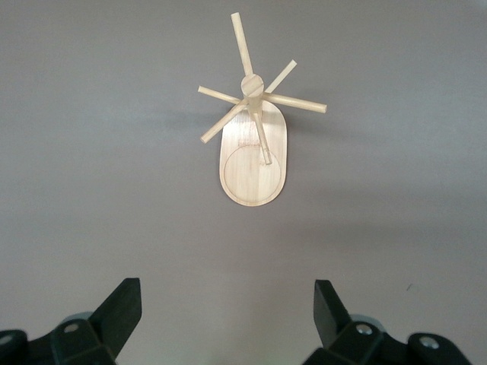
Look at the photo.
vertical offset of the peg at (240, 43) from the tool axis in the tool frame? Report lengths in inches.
Up by 8.4 inches.
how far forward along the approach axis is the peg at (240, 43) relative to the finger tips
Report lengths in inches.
7.8 inches.
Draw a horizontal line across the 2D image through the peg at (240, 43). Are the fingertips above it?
No.
